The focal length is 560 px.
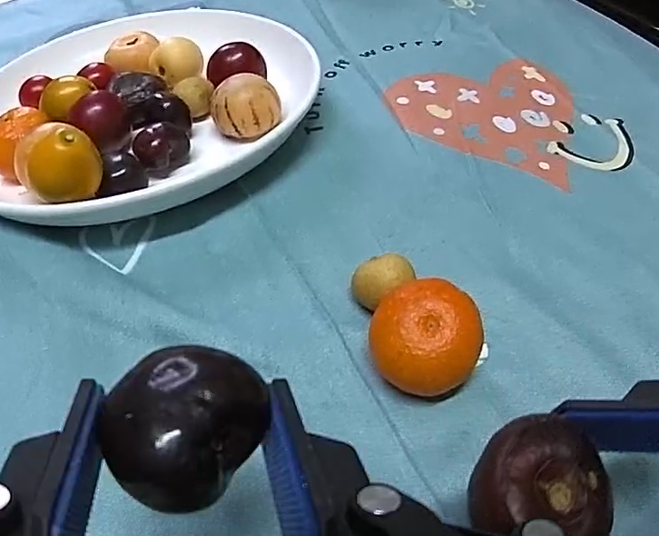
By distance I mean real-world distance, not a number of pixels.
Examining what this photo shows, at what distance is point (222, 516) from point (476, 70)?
350mm

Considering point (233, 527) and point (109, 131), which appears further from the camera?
point (109, 131)

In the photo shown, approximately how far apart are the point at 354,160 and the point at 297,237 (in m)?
0.071

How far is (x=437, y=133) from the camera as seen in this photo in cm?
33.9

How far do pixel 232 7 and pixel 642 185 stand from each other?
1.284 feet

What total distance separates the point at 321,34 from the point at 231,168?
0.235 meters

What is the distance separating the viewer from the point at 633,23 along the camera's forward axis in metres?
0.940

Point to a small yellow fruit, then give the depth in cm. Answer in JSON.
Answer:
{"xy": [383, 282], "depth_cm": 23.3}

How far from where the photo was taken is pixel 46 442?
3.36 inches

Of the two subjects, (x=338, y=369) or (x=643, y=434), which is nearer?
(x=643, y=434)

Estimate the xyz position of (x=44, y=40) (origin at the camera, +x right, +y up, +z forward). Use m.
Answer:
(-0.267, 0.225, 0.459)

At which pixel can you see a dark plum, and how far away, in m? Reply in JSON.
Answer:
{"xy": [183, 452], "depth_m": 0.096}

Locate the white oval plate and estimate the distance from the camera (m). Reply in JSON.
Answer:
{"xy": [277, 134], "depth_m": 0.277}

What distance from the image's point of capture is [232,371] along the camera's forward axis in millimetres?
110

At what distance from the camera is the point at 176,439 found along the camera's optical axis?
9.6cm

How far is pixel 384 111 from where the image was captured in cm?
35.3

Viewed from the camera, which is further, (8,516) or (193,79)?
(193,79)

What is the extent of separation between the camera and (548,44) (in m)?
0.427

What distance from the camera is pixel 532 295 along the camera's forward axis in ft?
0.834

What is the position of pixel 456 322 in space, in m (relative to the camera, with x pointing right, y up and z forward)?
(0.048, -0.020, 0.206)

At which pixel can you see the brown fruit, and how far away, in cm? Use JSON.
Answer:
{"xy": [540, 486], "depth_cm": 11.8}
